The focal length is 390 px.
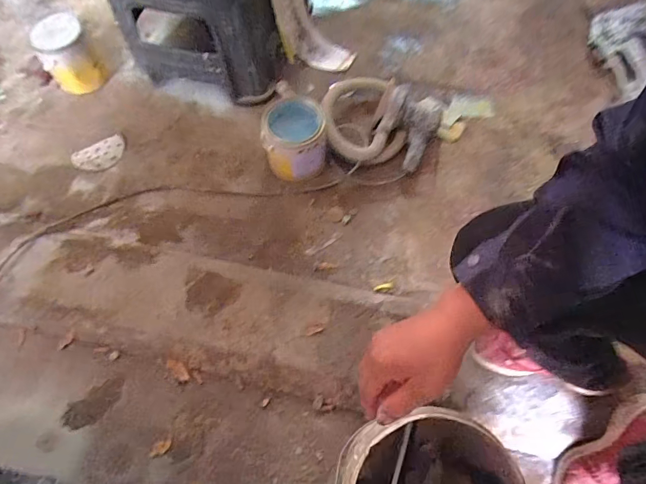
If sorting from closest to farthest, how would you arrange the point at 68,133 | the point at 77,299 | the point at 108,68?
the point at 77,299 → the point at 68,133 → the point at 108,68

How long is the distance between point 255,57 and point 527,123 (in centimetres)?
81.6

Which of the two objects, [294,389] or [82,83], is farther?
[82,83]

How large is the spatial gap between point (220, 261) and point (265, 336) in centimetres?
23.0

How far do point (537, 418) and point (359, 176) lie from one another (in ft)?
2.25

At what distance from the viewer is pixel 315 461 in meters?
0.80

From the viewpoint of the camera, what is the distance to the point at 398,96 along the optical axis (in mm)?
1063

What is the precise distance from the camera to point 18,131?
3.938 ft

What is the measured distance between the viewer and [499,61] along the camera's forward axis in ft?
4.06

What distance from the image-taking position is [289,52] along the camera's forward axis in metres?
1.19

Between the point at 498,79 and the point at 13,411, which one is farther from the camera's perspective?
the point at 498,79

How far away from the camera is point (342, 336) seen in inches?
33.72

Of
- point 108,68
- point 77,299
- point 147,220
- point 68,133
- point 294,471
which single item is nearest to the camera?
point 294,471

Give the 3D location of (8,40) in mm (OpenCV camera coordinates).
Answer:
(-1137, -728, 1403)

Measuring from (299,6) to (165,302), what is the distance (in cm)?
98.2

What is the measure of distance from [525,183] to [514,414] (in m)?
0.59

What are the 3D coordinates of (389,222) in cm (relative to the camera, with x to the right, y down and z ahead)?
(17.4, -5.0, 101.5)

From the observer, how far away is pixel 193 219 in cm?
103.3

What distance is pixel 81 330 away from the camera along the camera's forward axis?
2.947ft

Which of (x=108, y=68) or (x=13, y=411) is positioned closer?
(x=13, y=411)

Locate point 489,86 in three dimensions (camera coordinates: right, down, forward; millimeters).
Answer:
(513, -478, 1196)

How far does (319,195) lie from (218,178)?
28.4cm

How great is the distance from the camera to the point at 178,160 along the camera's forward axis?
3.705ft
